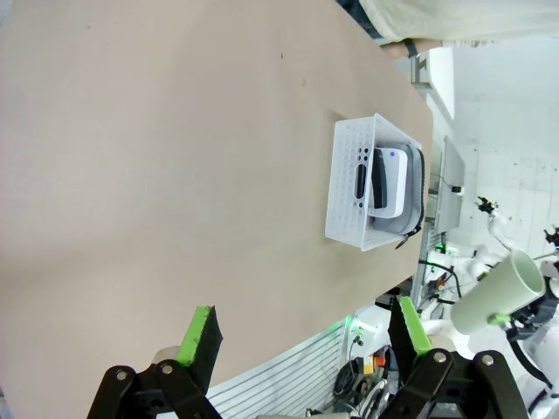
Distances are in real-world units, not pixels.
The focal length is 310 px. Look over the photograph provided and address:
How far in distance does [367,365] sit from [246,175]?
979mm

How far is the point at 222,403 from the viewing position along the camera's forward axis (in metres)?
0.60

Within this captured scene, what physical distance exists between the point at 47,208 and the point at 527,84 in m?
3.94

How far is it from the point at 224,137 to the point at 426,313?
7.264 ft

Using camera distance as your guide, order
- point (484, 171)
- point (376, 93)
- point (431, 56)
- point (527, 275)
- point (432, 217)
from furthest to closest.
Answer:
point (484, 171), point (432, 217), point (431, 56), point (376, 93), point (527, 275)

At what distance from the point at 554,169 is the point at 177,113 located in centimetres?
415.4

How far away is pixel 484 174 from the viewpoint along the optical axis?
3272mm

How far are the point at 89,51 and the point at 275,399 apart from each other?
0.84 m

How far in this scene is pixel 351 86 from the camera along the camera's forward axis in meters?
0.53

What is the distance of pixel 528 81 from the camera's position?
2.44 meters

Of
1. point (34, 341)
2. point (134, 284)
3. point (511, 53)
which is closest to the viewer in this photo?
point (34, 341)

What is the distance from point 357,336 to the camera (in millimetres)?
1015

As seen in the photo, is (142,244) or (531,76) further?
(531,76)

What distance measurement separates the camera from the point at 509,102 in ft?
9.47

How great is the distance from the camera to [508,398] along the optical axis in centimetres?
6.6

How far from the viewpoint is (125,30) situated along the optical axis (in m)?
0.21

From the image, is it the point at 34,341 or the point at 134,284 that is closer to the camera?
the point at 34,341

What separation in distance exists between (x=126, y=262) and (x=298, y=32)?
37.0 centimetres

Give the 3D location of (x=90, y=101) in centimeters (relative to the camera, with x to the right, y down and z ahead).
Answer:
(-15.8, -10.0, 20.8)

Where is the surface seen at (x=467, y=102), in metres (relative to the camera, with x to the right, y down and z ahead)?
(2.230, -1.511, 3.226)

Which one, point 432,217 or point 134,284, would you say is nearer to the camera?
point 134,284

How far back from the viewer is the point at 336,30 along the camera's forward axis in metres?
0.47

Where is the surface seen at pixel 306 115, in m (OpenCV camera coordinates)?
(0.029, -0.158, 0.433)
